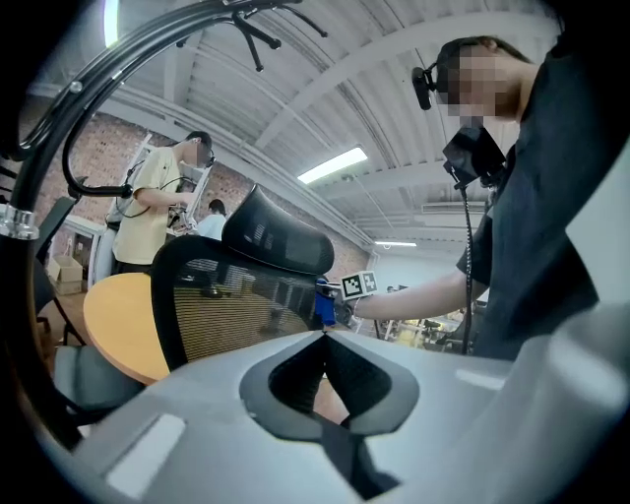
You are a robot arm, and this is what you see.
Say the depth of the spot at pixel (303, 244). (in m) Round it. 0.4 metres
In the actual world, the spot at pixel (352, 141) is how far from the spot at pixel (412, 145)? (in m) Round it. 0.9 metres
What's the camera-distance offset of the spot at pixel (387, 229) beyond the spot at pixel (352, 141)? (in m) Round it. 1.9 metres
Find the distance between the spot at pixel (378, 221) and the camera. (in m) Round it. 3.6 metres
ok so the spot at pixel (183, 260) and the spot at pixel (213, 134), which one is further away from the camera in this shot the spot at pixel (213, 134)
